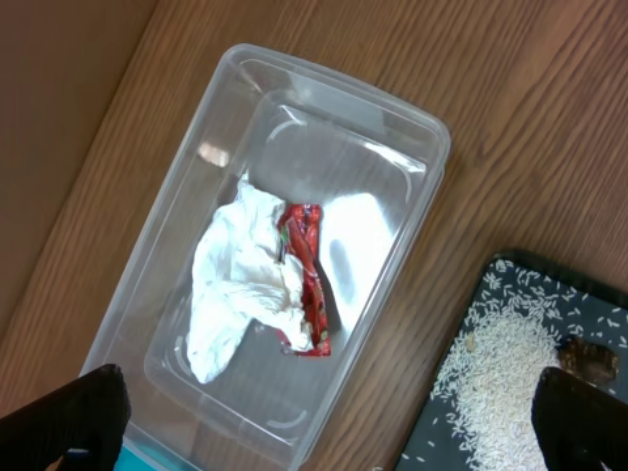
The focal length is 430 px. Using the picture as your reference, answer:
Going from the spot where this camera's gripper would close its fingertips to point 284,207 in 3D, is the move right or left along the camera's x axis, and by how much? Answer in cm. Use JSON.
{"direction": "left", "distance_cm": 2.9}

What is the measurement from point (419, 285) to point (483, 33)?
235 mm

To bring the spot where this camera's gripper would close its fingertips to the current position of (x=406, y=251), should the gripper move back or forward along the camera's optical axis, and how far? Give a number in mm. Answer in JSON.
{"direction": "forward", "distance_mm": 286}

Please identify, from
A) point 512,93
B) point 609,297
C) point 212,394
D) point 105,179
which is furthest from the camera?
point 105,179

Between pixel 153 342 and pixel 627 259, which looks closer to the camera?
pixel 627 259

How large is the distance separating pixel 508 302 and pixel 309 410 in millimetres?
205

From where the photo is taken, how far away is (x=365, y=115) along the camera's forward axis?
13.43 inches

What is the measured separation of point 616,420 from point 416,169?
1.083 ft

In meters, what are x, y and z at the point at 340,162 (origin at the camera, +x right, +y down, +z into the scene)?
(0.026, -0.068, 0.400)

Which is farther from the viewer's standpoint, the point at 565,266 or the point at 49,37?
the point at 49,37

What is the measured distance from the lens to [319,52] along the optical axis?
411 mm

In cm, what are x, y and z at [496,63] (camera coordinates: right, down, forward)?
(16.3, -15.4, 37.1)

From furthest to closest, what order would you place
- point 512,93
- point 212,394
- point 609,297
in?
point 212,394, point 512,93, point 609,297

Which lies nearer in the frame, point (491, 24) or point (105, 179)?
point (491, 24)

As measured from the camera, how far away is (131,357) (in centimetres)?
42.4

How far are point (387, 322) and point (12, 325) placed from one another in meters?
0.425

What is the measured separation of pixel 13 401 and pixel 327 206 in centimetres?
42.0

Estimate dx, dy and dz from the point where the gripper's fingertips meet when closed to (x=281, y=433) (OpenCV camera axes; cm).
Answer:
(-3.3, 15.4, 30.9)

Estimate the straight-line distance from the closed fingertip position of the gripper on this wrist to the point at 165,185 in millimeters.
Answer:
275

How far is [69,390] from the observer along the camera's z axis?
0.258ft

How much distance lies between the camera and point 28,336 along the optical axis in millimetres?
485

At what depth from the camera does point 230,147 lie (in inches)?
15.95

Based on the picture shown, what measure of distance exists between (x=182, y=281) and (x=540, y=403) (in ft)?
1.254

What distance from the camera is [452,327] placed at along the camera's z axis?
372mm

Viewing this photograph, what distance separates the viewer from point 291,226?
386 mm

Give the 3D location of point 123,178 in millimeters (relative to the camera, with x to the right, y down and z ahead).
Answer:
(-204, -61, 462)

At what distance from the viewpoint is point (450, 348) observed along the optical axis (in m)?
0.368
